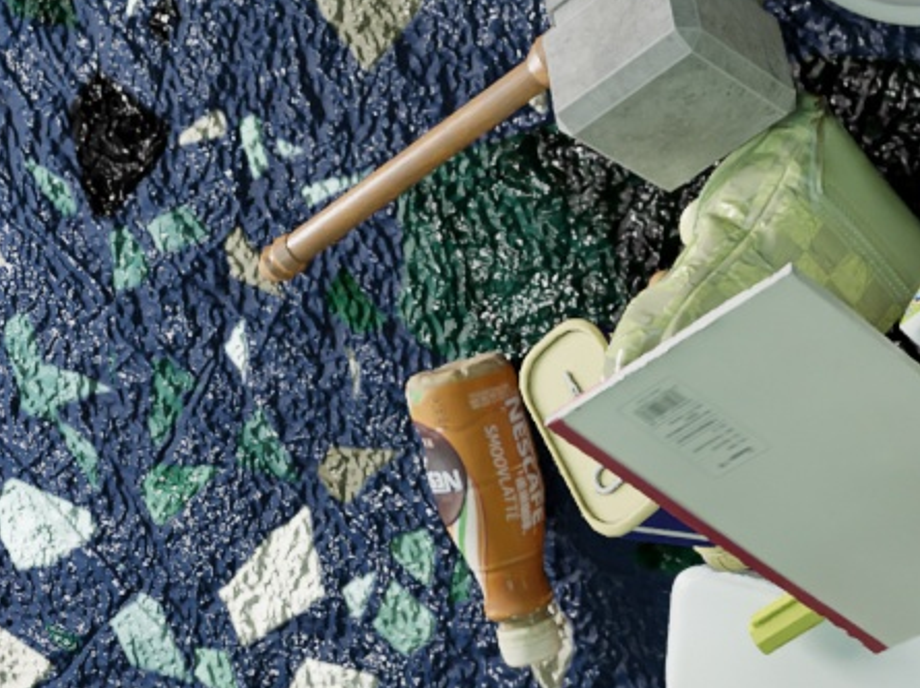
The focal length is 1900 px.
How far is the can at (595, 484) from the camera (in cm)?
93.3
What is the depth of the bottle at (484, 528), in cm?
102.2
